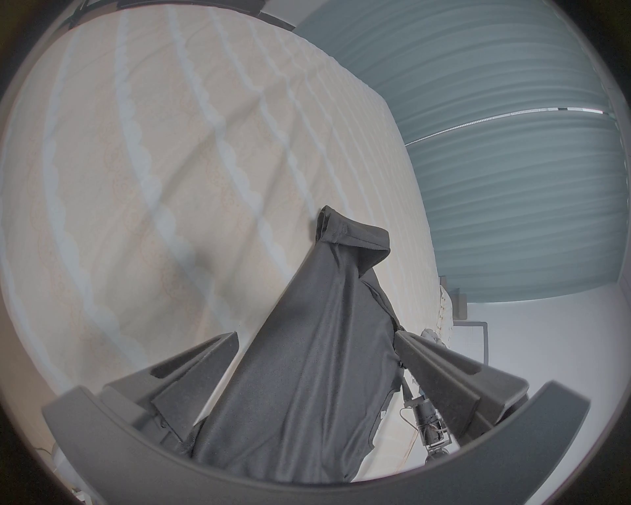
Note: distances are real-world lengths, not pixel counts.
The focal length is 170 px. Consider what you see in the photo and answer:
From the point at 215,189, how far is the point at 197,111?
8.4 cm

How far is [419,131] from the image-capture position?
996 millimetres

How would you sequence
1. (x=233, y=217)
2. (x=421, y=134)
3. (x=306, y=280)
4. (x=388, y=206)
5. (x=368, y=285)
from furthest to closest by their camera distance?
(x=421, y=134) → (x=388, y=206) → (x=368, y=285) → (x=306, y=280) → (x=233, y=217)

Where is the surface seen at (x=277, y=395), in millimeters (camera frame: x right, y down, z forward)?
(-37, 143, 136)

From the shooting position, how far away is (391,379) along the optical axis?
347mm

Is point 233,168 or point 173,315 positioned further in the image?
point 233,168

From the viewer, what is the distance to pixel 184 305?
10.2 centimetres

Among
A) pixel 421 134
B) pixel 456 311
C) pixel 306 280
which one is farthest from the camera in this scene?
pixel 456 311

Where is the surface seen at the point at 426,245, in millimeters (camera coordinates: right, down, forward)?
(621, -36, 843)

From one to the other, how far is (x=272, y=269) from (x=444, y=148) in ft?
4.989

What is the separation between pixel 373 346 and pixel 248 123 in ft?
1.278

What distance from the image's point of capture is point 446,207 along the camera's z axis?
117.4 centimetres

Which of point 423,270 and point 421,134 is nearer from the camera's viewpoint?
point 423,270

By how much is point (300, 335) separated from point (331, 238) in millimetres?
111

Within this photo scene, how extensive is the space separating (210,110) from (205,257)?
14.1 cm

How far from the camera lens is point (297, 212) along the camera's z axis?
0.189m

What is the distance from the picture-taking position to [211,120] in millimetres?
120

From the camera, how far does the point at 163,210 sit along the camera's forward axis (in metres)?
0.096

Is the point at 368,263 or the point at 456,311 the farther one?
the point at 456,311

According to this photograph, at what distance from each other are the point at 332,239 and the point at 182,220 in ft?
0.481

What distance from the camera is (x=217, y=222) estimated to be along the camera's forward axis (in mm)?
126

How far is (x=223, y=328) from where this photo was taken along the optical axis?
12.0cm

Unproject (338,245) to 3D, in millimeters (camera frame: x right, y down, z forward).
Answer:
(33, -9, 227)
